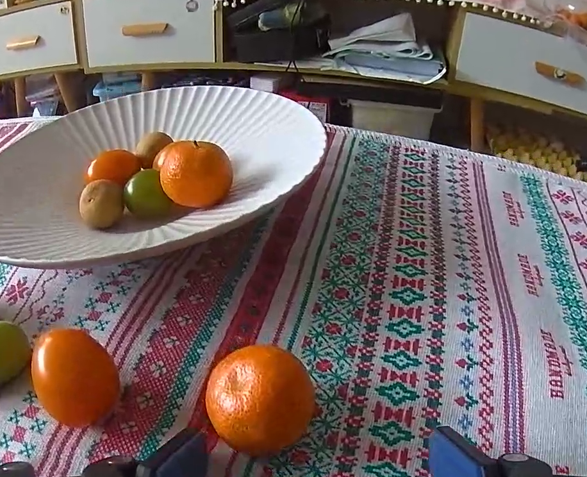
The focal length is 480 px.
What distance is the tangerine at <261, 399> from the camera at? About 140 mm
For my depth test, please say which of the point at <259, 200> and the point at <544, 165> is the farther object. The point at <544, 165>
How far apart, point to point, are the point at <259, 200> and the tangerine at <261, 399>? About 98 mm
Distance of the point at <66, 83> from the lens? About 1187 mm
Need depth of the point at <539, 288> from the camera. About 229 mm
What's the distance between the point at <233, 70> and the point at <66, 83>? About 485 mm
